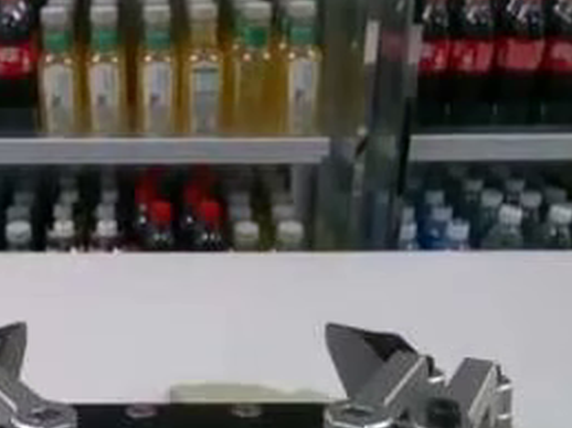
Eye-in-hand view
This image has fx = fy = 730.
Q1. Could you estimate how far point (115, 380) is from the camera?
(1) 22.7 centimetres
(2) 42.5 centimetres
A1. 2

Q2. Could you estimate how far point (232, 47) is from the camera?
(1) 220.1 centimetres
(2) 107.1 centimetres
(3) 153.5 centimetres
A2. 2

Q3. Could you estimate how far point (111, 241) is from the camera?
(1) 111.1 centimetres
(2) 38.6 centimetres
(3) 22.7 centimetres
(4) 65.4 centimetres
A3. 1

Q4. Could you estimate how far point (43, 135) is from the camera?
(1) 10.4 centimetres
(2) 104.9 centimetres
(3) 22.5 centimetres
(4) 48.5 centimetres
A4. 2

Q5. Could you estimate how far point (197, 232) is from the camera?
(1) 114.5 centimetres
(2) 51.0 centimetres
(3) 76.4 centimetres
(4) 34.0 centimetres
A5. 1

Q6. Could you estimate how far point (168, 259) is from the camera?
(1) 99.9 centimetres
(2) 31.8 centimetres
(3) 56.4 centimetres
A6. 3

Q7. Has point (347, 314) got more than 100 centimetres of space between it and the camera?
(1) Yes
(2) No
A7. 2

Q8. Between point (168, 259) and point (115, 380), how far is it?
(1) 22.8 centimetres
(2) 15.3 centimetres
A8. 2

